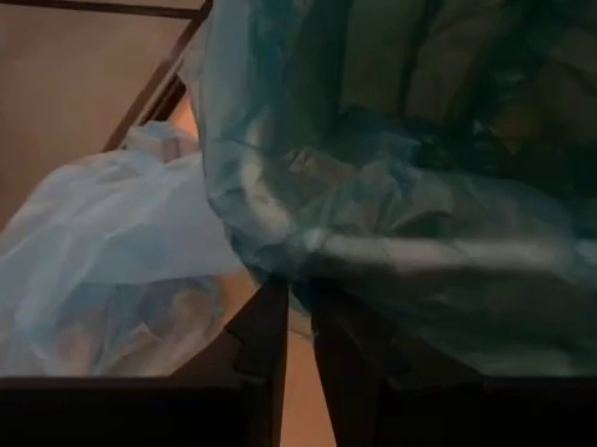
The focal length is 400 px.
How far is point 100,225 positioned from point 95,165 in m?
0.155

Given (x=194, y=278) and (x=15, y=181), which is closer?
(x=194, y=278)

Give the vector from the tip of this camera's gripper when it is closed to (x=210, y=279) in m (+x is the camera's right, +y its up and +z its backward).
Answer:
(-0.083, -0.033, -0.260)

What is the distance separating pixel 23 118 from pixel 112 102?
1.807ft

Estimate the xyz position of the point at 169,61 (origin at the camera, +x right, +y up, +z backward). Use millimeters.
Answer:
(-645, 812, -1966)

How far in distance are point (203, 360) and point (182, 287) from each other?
0.990 feet

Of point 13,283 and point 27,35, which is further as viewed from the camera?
point 27,35

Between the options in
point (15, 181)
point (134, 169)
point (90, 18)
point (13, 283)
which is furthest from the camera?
point (90, 18)

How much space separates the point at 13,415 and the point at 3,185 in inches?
89.39

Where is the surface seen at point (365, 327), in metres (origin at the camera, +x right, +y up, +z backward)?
(0.012, -0.020, -0.077)

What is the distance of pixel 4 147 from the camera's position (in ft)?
6.364

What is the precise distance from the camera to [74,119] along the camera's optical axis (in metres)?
1.920

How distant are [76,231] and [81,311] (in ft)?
0.279

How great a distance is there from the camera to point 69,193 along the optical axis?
36.7 cm

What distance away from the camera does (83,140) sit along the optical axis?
184.0 cm

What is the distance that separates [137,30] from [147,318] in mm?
2272

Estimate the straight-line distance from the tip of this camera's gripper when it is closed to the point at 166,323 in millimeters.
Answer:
266

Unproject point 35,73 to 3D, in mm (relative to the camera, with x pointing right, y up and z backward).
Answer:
(-1501, 858, -2171)

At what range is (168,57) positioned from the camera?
1979 millimetres

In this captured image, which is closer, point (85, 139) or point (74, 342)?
point (74, 342)

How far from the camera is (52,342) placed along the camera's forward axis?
32.1 cm

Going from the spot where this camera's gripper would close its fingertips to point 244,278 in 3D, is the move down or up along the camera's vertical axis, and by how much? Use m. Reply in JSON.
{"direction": "down", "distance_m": 0.035}

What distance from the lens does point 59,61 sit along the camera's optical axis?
217.1 centimetres

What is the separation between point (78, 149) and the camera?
1819 mm

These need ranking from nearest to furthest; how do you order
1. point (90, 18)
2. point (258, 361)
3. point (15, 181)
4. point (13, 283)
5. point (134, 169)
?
point (258, 361) → point (13, 283) → point (134, 169) → point (15, 181) → point (90, 18)

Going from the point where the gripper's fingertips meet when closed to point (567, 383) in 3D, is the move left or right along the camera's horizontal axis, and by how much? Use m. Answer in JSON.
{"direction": "right", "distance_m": 0.023}

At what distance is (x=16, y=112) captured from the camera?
204.7cm
